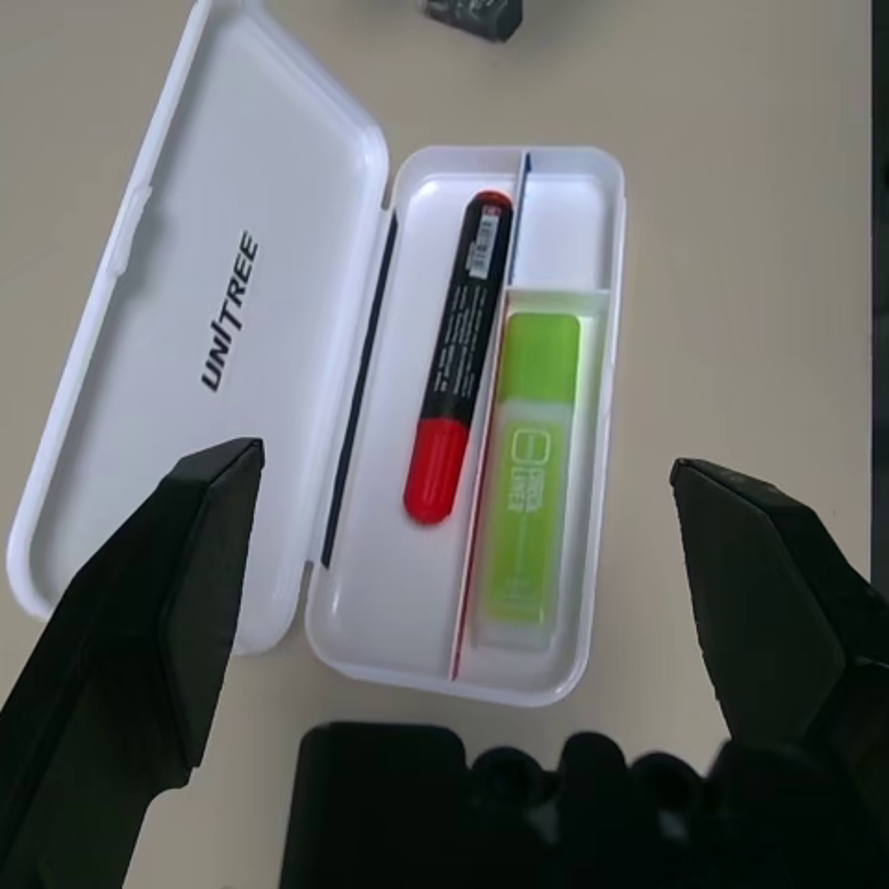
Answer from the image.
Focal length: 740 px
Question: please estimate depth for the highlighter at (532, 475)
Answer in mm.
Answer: about 233 mm

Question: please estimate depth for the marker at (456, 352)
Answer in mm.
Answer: about 249 mm

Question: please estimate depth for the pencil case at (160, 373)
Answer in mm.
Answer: about 205 mm

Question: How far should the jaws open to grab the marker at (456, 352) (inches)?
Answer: about 0.7 in

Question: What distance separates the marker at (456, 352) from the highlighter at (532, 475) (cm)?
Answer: about 5.0 cm

